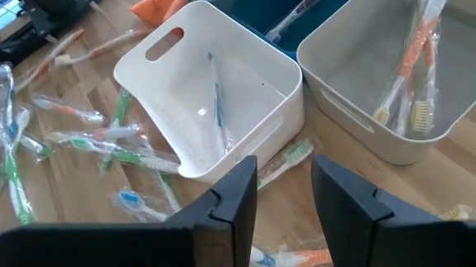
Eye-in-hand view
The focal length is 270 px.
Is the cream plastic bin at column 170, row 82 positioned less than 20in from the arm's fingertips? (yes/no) yes
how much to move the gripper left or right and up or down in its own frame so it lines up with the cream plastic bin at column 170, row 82 5.4in left, 1.0in down
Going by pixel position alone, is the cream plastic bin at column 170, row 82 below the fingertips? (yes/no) no
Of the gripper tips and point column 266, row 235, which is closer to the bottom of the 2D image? point column 266, row 235
